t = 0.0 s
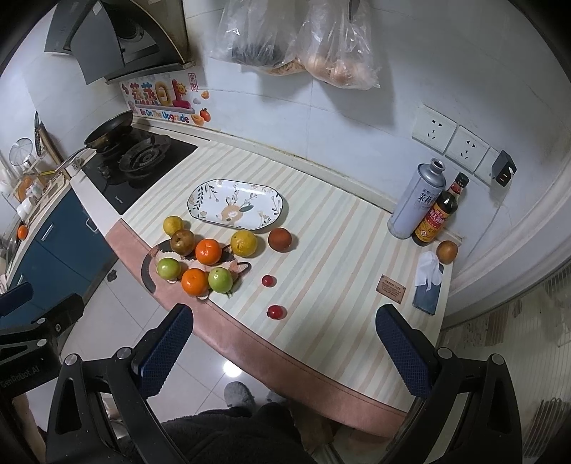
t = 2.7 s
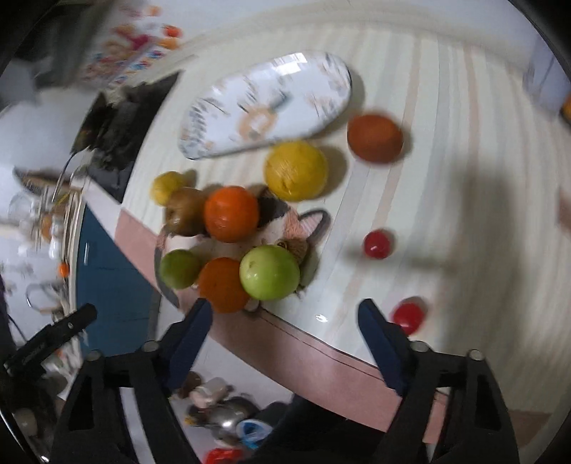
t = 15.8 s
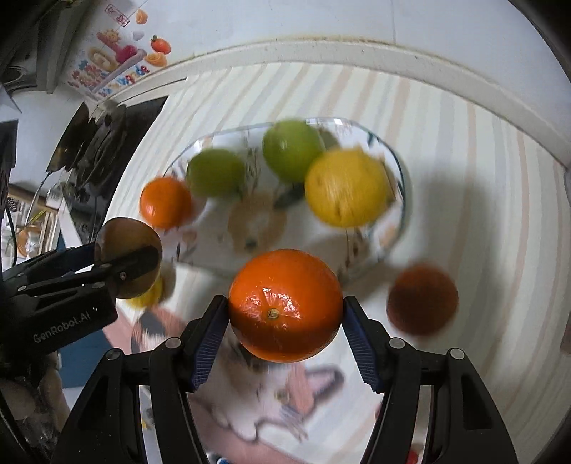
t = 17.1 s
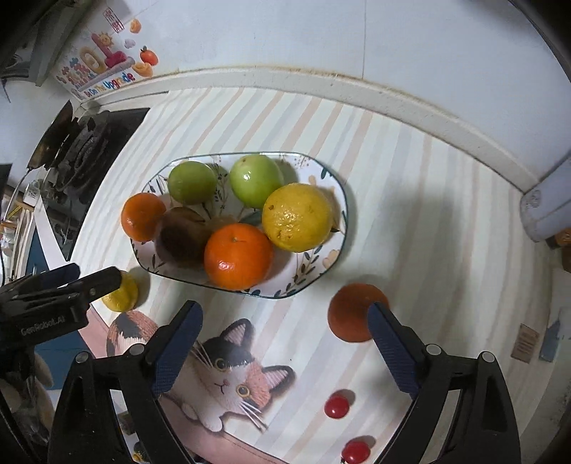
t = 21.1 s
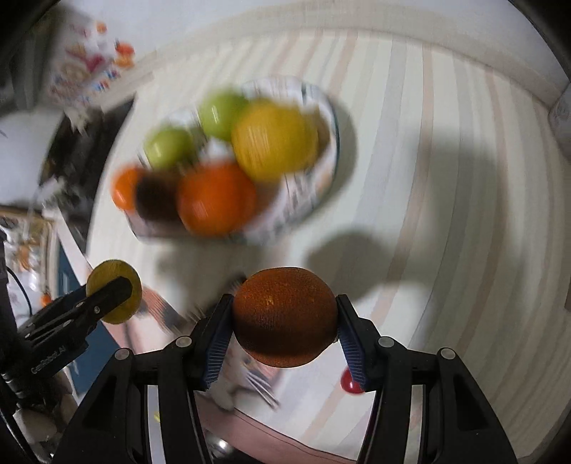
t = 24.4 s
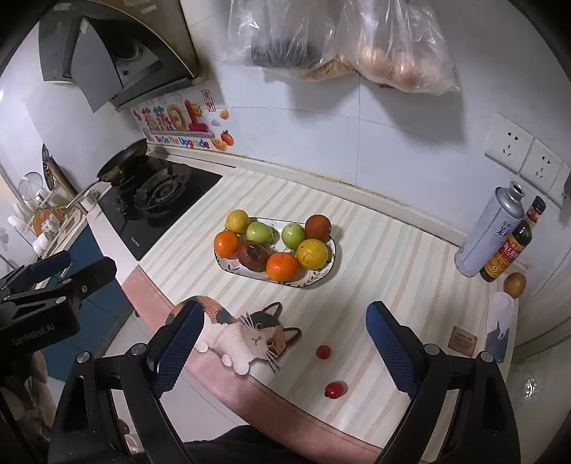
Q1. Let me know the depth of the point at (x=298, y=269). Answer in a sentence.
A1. The camera sees the point at (x=298, y=269) at a depth of 42.6 centimeters.

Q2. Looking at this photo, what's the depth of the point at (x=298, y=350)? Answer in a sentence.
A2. From the viewpoint of this photo, the point at (x=298, y=350) is 37.0 centimeters away.

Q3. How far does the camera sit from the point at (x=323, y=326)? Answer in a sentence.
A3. The camera's distance to the point at (x=323, y=326) comes out to 39.0 centimeters.

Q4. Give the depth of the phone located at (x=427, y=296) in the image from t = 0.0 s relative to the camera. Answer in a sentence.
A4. From the lens, the phone located at (x=427, y=296) in the image from t = 0.0 s is about 45.9 centimeters away.

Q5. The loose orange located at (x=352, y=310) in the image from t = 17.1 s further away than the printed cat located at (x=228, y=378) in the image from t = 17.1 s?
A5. no

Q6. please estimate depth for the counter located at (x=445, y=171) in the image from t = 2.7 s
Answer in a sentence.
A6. From the lens, the counter located at (x=445, y=171) in the image from t = 2.7 s is about 17.5 centimeters away.

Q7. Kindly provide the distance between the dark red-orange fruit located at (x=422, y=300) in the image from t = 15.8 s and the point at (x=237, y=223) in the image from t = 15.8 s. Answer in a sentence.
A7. The straight-line distance between the dark red-orange fruit located at (x=422, y=300) in the image from t = 15.8 s and the point at (x=237, y=223) in the image from t = 15.8 s is 17.8 centimeters.

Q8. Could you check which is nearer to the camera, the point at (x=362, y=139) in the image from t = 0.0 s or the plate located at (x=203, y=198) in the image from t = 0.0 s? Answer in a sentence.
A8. Between the point at (x=362, y=139) in the image from t = 0.0 s and the plate located at (x=203, y=198) in the image from t = 0.0 s, the one that comes first in depth is the point at (x=362, y=139) in the image from t = 0.0 s.

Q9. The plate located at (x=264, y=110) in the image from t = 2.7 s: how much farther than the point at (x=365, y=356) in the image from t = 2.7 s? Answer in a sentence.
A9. The depth of the plate located at (x=264, y=110) in the image from t = 2.7 s minus the depth of the point at (x=365, y=356) in the image from t = 2.7 s comes out to 7.2 centimeters.

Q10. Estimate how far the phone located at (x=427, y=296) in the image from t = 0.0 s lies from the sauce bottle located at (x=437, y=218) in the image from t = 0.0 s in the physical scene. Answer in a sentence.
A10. Between the sauce bottle located at (x=437, y=218) in the image from t = 0.0 s and the phone located at (x=427, y=296) in the image from t = 0.0 s, the distance is 19.7 centimeters.

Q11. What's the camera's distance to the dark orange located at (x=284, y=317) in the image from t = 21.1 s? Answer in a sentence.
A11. The dark orange located at (x=284, y=317) in the image from t = 21.1 s has a depth from the camera of 8.6 centimeters.

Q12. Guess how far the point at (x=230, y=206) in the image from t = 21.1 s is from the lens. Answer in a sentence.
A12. The camera sees the point at (x=230, y=206) in the image from t = 21.1 s at a depth of 13.7 centimeters.

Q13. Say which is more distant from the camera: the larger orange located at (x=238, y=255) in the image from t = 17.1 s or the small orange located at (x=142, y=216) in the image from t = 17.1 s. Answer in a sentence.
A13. Seen from the camera, of the larger orange located at (x=238, y=255) in the image from t = 17.1 s and the small orange located at (x=142, y=216) in the image from t = 17.1 s the further one is the small orange.

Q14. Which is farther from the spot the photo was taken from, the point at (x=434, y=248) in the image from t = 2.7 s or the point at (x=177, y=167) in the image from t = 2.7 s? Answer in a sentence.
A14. Of the point at (x=434, y=248) in the image from t = 2.7 s and the point at (x=177, y=167) in the image from t = 2.7 s, the more remote from the camera is the point at (x=177, y=167) in the image from t = 2.7 s.

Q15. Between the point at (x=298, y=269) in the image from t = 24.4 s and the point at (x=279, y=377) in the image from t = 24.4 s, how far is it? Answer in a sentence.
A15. The Euclidean distance from the point at (x=279, y=377) in the image from t = 24.4 s to the point at (x=298, y=269) in the image from t = 24.4 s measures 20.8 centimeters.

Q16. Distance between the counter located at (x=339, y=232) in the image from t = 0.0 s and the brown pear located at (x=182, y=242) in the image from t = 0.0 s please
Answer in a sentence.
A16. Measured in 3D, the distance from the counter located at (x=339, y=232) in the image from t = 0.0 s to the brown pear located at (x=182, y=242) in the image from t = 0.0 s is 39.6 centimeters.

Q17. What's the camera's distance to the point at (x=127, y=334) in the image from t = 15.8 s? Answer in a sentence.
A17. The camera's distance to the point at (x=127, y=334) in the image from t = 15.8 s comes out to 26.3 centimeters.

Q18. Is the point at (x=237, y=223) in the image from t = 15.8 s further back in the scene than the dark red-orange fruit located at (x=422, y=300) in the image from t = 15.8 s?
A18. yes

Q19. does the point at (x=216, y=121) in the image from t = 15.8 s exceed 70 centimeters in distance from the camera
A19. no

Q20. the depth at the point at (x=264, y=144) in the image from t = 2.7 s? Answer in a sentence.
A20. The estimated depth of the point at (x=264, y=144) in the image from t = 2.7 s from the camera is 24.9 centimeters.

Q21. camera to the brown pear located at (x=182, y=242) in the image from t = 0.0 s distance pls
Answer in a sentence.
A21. The distance between the lens and the brown pear located at (x=182, y=242) in the image from t = 0.0 s is 49.0 centimeters.

